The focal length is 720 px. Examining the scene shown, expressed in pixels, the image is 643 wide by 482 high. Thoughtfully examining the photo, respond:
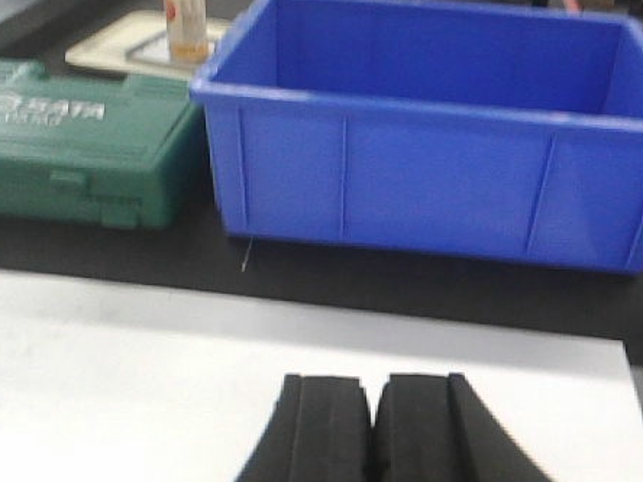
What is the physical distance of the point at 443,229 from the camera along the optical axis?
72.0cm

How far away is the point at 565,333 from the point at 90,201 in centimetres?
50.1

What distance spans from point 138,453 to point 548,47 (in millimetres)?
691

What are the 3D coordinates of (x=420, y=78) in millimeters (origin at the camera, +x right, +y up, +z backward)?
(134, 220, -962)

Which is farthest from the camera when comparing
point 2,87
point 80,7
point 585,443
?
point 80,7

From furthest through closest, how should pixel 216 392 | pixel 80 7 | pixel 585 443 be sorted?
pixel 80 7
pixel 216 392
pixel 585 443

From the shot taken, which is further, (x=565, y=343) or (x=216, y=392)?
(x=565, y=343)

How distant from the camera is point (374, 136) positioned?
669 millimetres

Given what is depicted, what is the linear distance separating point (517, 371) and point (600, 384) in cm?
7.4

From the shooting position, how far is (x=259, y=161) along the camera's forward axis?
2.319ft

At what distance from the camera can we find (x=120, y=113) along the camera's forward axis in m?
0.840

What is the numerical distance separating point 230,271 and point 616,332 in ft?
1.288

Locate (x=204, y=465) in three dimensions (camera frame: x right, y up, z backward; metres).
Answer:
(-0.091, -0.177, -0.576)

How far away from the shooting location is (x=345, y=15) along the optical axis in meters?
0.931

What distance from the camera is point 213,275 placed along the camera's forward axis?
2.465 ft

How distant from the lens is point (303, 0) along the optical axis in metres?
0.927

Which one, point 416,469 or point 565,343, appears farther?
point 565,343

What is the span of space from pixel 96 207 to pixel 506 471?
0.723 meters

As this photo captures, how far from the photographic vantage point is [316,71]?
38.48 inches

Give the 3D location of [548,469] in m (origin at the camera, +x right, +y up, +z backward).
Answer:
(0.181, -0.183, -0.565)

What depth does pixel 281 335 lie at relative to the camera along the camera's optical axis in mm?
701

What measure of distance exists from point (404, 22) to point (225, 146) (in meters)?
0.354

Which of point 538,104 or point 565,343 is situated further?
point 538,104
